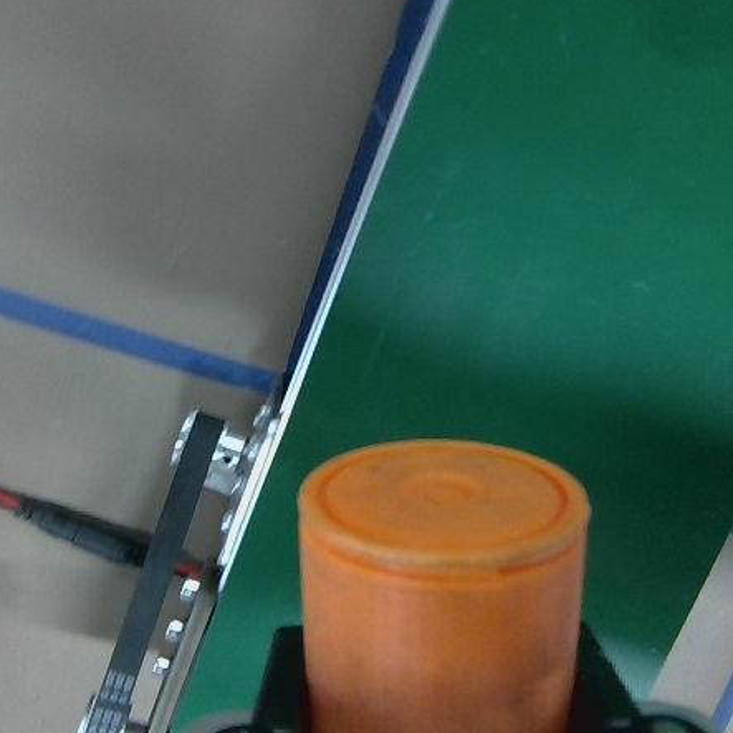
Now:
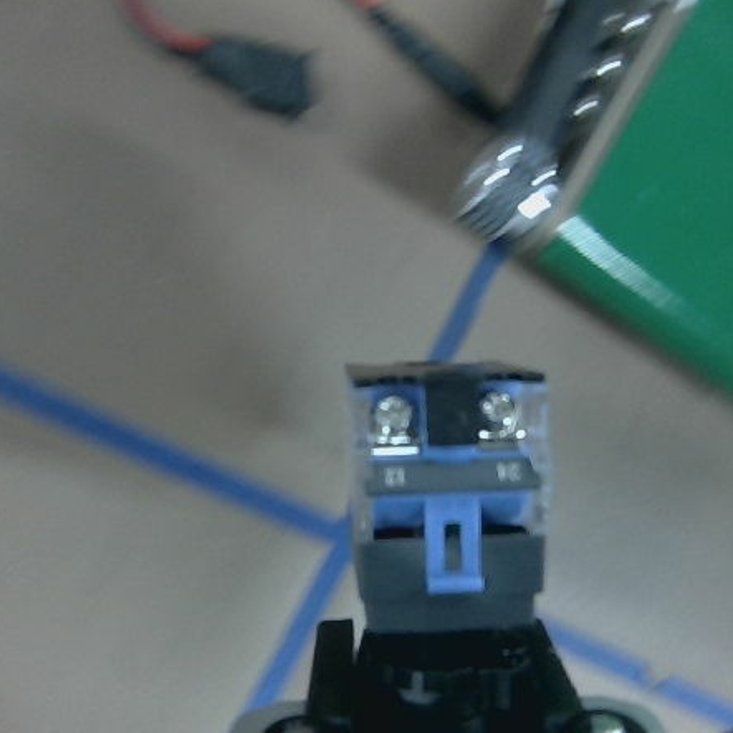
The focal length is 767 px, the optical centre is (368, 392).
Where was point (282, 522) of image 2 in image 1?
out of view
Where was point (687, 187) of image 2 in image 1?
hidden
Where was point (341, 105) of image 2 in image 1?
[17, 583]
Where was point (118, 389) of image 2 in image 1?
out of view
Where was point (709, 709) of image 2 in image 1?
out of view
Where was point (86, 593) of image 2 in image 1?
out of view
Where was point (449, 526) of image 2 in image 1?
out of view
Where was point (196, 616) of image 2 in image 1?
out of view
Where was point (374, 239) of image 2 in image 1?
[77, 678]
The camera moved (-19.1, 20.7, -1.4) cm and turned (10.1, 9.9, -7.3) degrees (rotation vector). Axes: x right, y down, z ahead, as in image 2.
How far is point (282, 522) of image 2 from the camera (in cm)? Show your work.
Match in image 1: out of view, so can't triangulate
Depth by eye ≈ 28.2 cm
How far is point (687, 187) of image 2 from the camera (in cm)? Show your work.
Match in image 1: hidden, so can't triangulate
Depth by eye ≈ 23.3 cm
